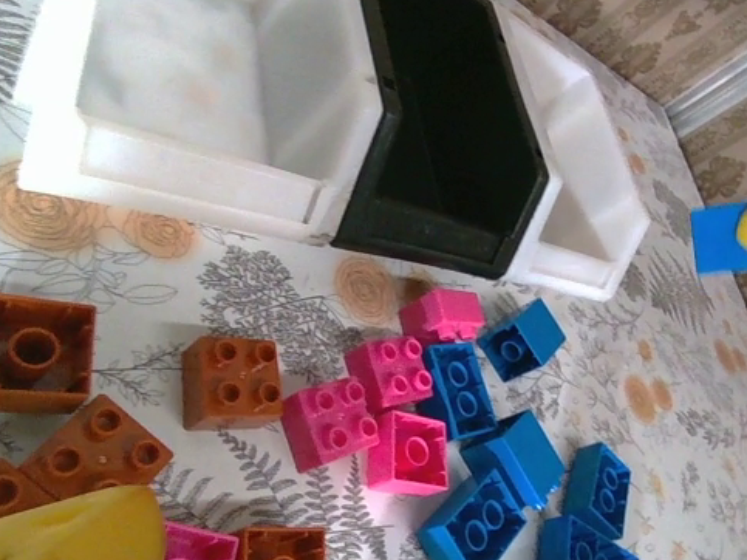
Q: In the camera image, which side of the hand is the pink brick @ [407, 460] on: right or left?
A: Left.
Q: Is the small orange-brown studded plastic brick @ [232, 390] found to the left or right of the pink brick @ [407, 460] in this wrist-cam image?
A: Left.
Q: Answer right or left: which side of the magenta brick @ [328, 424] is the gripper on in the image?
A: Right.
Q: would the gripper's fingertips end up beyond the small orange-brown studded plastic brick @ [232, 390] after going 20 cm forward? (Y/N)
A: Y.
